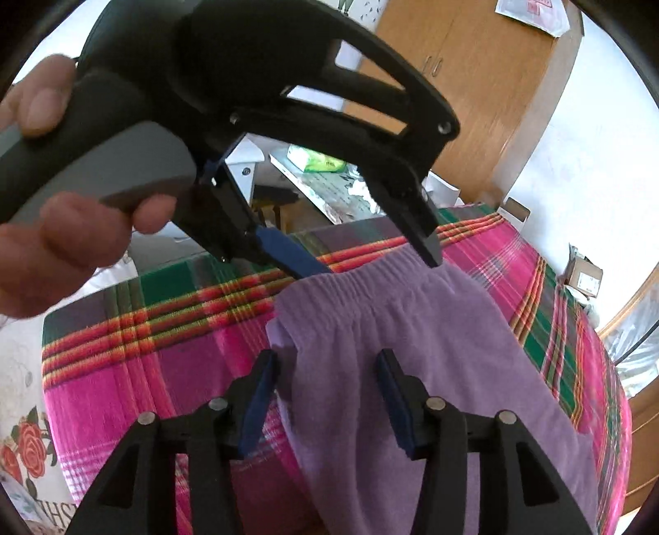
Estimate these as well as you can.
What's the depth to the spot at 446,273 (mm)? Return JSON.
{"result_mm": 163}
Compute the depth of the spot at 414,282 in camera coordinates. Give it in mm. Return JSON.
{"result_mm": 150}
What distance separates the spot at 360,329 from the camera (mm)? Return JSON.
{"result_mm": 123}
Give the depth of the spot at 331,502 relative to the camera. Give it in mm. Return JSON.
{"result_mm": 78}
